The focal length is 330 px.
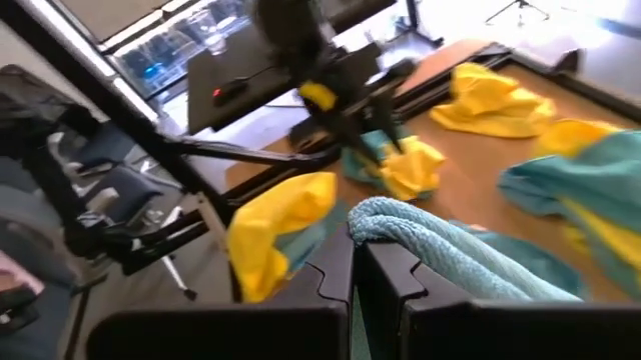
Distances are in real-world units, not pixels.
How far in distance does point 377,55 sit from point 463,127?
1.215 ft

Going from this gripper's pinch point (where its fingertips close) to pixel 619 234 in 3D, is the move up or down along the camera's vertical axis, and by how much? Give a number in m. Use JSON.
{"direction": "down", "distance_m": 0.048}

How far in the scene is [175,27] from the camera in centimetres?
294.5

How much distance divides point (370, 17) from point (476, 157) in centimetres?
56.5

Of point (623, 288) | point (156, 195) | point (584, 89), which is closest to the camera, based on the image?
point (623, 288)

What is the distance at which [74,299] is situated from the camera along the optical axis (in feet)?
7.048

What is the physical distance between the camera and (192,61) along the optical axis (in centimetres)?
138.3

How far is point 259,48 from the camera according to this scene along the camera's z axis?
45.34 inches

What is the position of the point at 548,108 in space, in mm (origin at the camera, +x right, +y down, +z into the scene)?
(396, -129, 579)

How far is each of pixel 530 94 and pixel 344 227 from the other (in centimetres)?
65.6

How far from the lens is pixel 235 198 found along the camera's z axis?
0.772m

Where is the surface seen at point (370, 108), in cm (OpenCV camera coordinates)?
(5.6, -9.3, 42.2)

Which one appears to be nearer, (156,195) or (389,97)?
(389,97)

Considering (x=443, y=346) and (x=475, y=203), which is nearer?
(x=443, y=346)

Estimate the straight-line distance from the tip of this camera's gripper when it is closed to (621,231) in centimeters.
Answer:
45.7

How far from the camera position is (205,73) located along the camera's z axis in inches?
47.92

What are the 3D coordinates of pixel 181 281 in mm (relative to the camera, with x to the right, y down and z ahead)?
(-821, 572, 1830)

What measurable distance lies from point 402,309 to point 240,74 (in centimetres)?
111.7

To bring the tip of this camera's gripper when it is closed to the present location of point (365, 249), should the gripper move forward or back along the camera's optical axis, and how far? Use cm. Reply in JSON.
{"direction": "back", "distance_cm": 2.2}

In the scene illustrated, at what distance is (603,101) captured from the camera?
1.857ft

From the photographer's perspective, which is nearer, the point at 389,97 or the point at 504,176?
the point at 389,97

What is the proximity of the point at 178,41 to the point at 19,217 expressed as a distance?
1998 mm

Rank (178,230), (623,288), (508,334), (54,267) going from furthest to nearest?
(54,267), (178,230), (623,288), (508,334)

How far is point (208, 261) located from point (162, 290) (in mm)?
314

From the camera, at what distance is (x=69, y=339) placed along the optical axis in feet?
6.303

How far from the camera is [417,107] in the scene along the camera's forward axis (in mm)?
733

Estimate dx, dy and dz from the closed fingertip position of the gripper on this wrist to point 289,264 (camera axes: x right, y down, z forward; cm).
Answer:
(-7.3, 12.4, 44.2)
